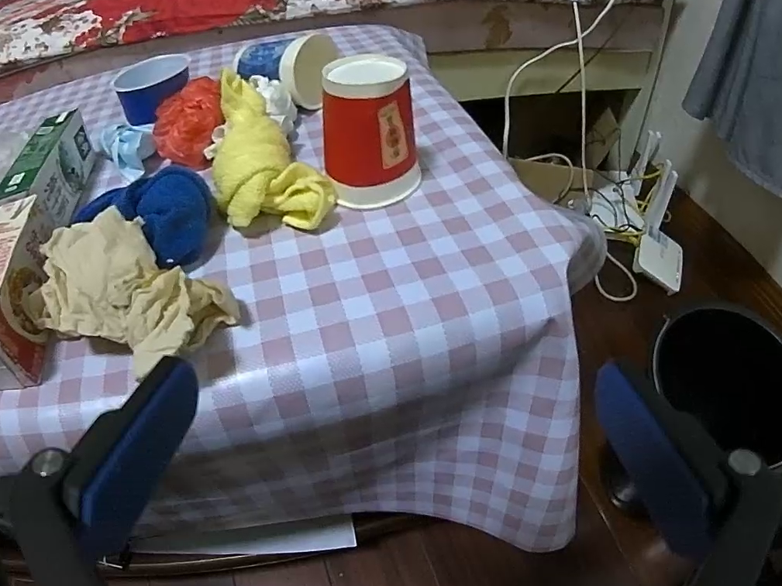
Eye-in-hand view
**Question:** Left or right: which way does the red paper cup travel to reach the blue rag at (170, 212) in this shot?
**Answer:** left

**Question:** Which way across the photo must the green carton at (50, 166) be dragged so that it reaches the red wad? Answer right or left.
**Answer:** right

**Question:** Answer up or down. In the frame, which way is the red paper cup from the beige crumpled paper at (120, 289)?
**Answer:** up

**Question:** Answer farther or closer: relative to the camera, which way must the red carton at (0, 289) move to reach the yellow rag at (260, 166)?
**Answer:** farther

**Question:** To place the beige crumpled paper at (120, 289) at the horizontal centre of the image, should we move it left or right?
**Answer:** right

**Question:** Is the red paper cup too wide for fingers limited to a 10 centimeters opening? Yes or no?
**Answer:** no

